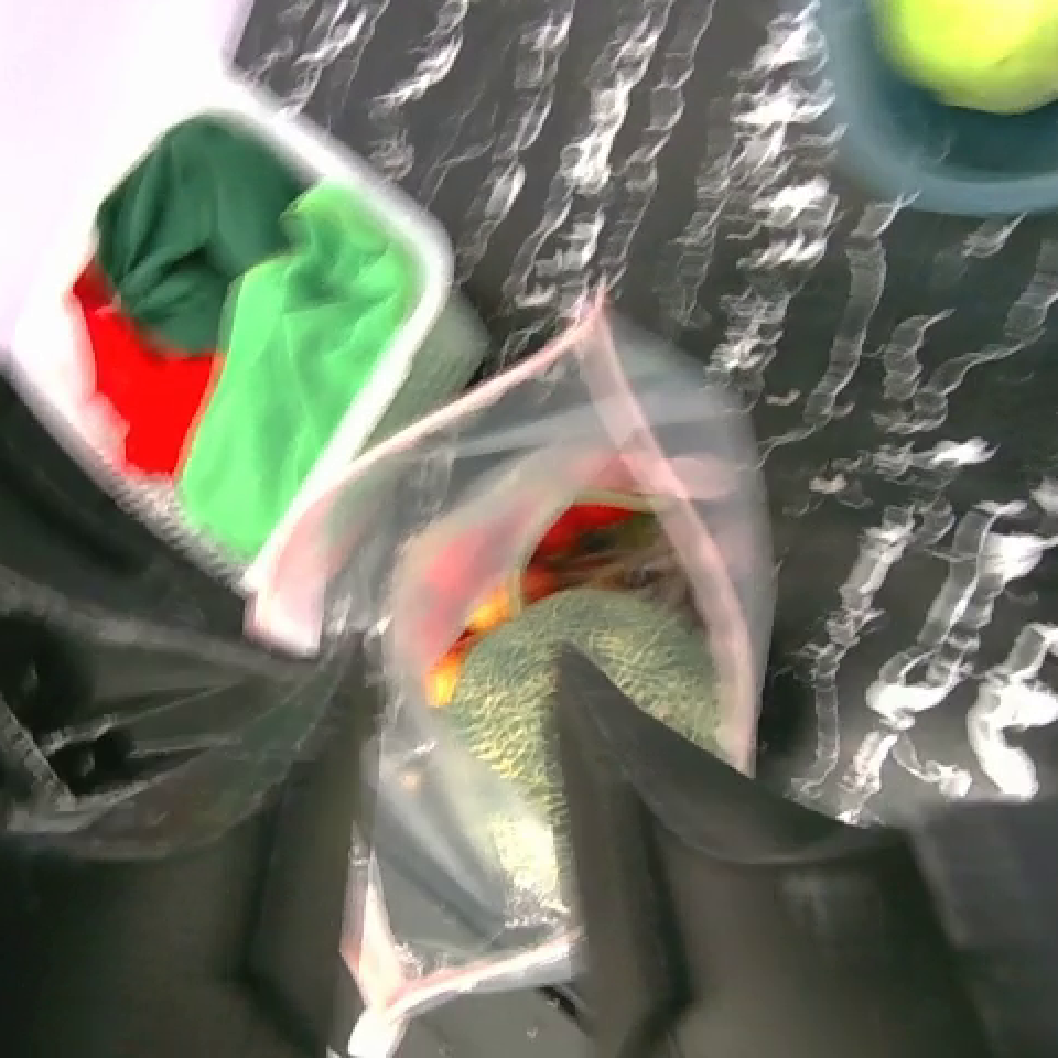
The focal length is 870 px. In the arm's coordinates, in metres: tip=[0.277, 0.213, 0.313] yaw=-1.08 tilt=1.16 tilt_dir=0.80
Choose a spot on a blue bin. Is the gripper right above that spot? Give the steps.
Blue bin: at (904, 142)
Where the gripper would land: (846, 683)
Offset right in the image ~ 0.057 m
Offset up in the image ~ 0.204 m
Image right, in the arm's axes = (cos(yaw), sin(yaw)) = (cos(-1.08), sin(-1.08)) = (0.471, -0.882)
Image up, in the arm's axes = (-sin(yaw), cos(yaw)) = (0.882, 0.471)
Move = offset right * image right + offset up * image up = 0.057 * (0.471, -0.882) + 0.204 * (0.882, 0.471) = (0.207, 0.046) m
Goal = tip + move = (0.277, 0.213) + (0.207, 0.046) = (0.484, 0.259) m
Distance to move = sqrt(0.207**2 + 0.046**2) = 0.212 m
Lined up (within 0.02 m)? 0.212 >= 0.02, so no
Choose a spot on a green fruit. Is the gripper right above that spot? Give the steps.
Green fruit: at (1001, 56)
Where the gripper would land: (846, 683)
Offset right in the image ~ 0.091 m
Offset up in the image ~ 0.222 m
Image right, in the arm's axes = (cos(yaw), sin(yaw)) = (cos(-1.08), sin(-1.08)) = (0.471, -0.882)
Image up, in the arm's axes = (-sin(yaw), cos(yaw)) = (0.882, 0.471)
Move = offset right * image right + offset up * image up = 0.091 * (0.471, -0.882) + 0.222 * (0.882, 0.471) = (0.239, 0.024) m
Goal = tip + move = (0.277, 0.213) + (0.239, 0.024) = (0.516, 0.237) m
Distance to move = sqrt(0.239**2 + 0.024**2) = 0.240 m
Lined up (within 0.02 m)? 0.240 >= 0.02, so no
